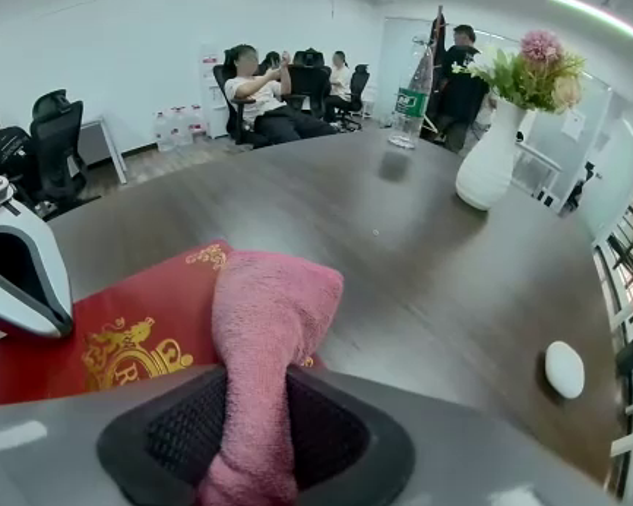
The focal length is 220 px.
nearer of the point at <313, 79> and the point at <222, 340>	The point at <222, 340>
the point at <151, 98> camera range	189.2 cm
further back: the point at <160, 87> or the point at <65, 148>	The point at <160, 87>
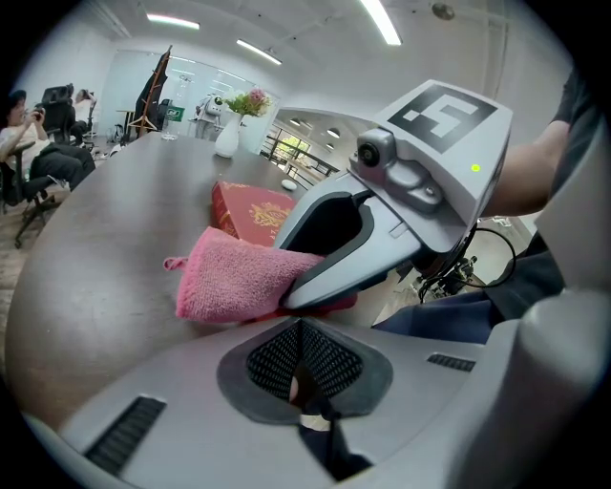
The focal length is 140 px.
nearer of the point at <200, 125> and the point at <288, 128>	The point at <200, 125>
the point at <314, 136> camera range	452.0 cm
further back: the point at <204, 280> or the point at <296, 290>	The point at <296, 290>
